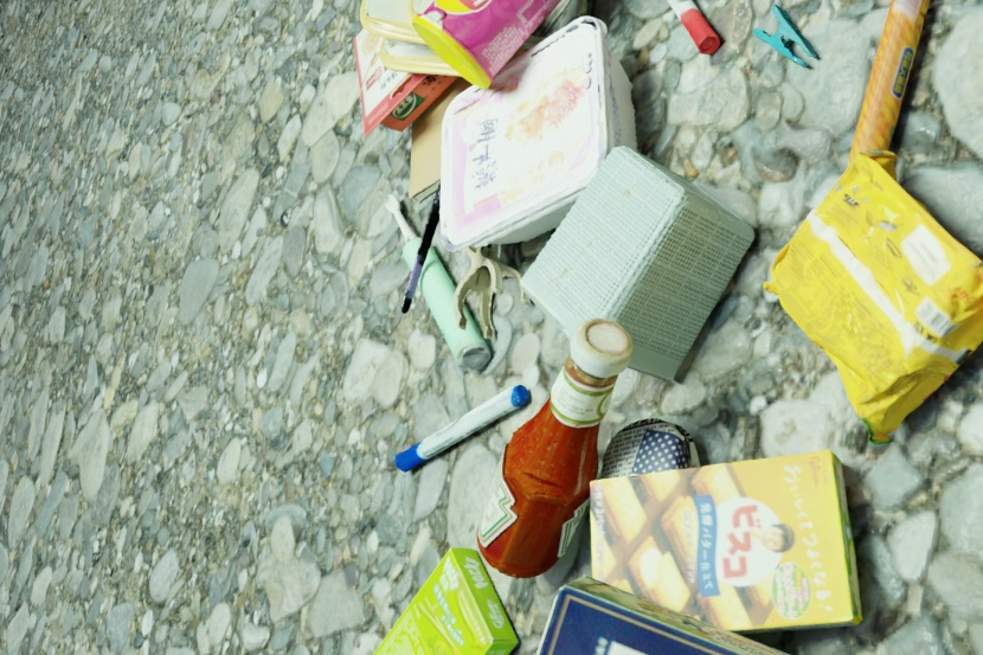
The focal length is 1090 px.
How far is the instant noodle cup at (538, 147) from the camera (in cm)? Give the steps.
Edge pixels: (440, 201), (628, 79)
Real size ≈ 16.4 cm
Apparent size = √((628 - 440)² + (201 - 79)²) = 224 px
Depth = focal length × real size / apparent size = 1090 × 16.4 / 224 = 79.8 cm
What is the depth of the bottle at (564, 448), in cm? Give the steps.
Edge pixels: (602, 318), (510, 577)
Real size ≈ 16.5 cm
Apparent size = √((602 - 510)² + (577 - 318)²) = 275 px
Depth = focal length × real size / apparent size = 1090 × 16.5 / 275 = 65.4 cm
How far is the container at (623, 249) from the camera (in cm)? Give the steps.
Edge pixels: (660, 166), (567, 335)
Real size ≈ 12.1 cm
Apparent size = √((660 - 567)² + (335 - 166)²) = 193 px
Depth = focal length × real size / apparent size = 1090 × 12.1 / 193 = 68.3 cm
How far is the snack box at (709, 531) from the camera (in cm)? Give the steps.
Edge pixels: (591, 541), (853, 541)
Real size ≈ 14.0 cm
Apparent size = 853 - 591 = 262 px
Depth = focal length × real size / apparent size = 1090 × 14.0 / 262 = 58.2 cm
